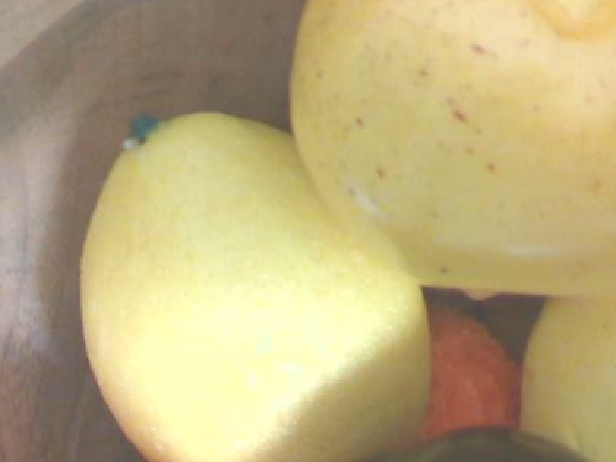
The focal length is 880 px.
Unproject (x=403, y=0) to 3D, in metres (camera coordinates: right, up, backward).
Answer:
(0.015, 0.036, -0.140)

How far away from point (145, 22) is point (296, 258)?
0.054 metres

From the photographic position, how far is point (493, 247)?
0.139m

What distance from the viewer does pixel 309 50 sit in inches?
5.97

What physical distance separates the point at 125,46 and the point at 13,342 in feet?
0.229

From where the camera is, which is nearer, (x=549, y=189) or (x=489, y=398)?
(x=549, y=189)

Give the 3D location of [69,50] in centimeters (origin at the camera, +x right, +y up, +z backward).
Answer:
(-4.4, 3.4, -16.5)

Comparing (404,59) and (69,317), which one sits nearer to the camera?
(404,59)

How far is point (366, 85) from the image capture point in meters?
0.142

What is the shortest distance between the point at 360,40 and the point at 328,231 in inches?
1.34

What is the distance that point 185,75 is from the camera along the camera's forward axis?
17.5 cm

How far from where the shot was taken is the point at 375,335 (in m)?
0.157

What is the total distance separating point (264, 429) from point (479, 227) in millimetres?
53

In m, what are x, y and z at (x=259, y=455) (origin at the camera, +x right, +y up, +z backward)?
(-0.009, -0.040, -0.159)

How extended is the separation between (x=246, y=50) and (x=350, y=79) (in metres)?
0.038

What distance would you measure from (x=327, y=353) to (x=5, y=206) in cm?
7.3

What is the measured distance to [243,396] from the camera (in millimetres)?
156

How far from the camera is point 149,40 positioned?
0.553 feet

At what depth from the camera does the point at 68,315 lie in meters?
0.194

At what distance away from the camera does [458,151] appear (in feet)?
0.448
